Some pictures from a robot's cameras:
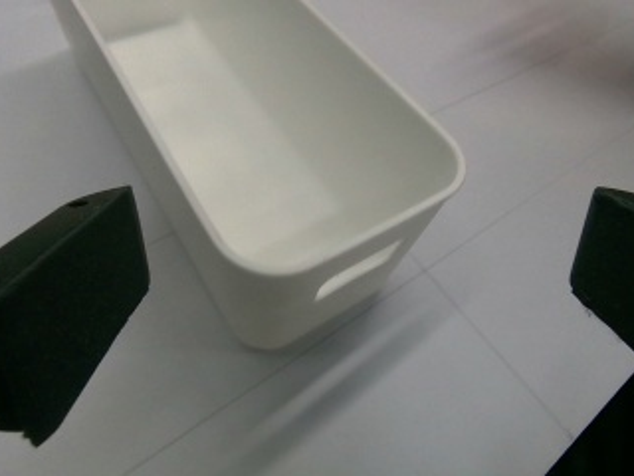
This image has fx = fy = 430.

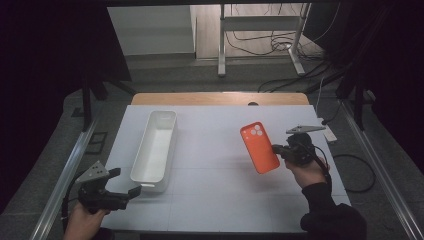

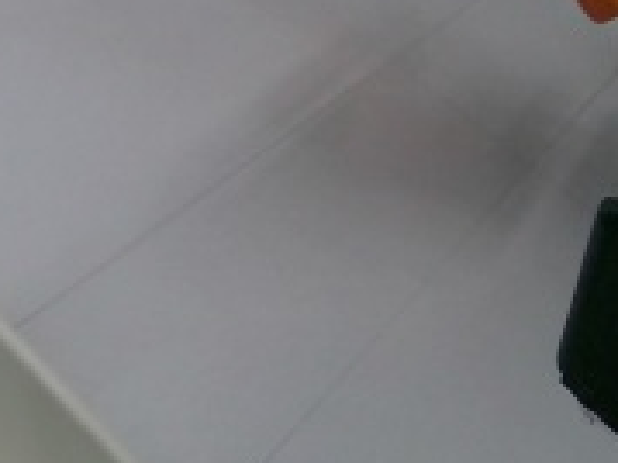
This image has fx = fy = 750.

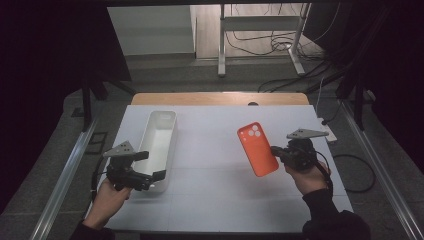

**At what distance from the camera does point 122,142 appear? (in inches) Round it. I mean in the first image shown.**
10

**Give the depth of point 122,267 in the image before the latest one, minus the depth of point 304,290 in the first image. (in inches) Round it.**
5

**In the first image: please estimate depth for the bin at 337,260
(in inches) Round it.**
5

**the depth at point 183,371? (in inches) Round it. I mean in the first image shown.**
8

